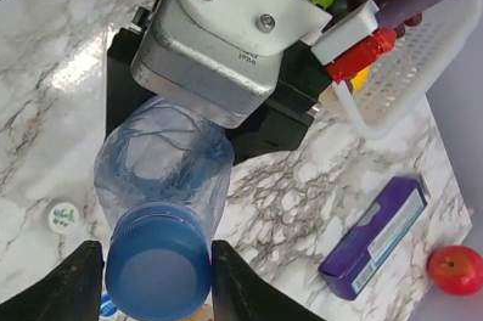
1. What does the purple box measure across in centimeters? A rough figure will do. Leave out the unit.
6
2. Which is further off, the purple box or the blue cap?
purple box
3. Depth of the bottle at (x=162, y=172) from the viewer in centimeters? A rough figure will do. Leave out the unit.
18
